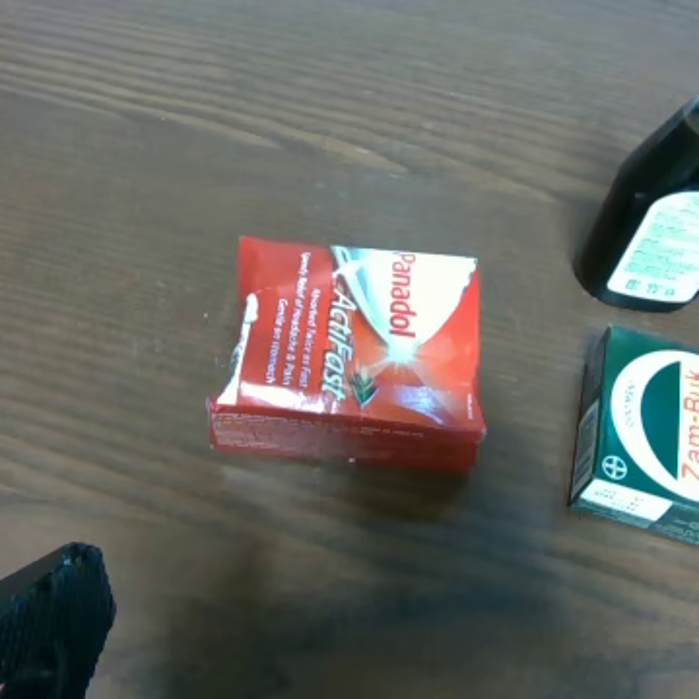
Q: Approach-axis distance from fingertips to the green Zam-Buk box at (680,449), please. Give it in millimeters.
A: About 94 mm along the axis.
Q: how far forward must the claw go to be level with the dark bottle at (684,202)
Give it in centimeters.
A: Looks like 14.3 cm.
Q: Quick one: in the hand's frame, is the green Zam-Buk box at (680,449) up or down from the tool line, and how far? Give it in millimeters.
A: Go 43 mm down.
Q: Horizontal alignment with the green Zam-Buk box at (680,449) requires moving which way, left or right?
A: Right, that's it.
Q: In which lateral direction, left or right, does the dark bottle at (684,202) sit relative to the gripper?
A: Right, that's it.
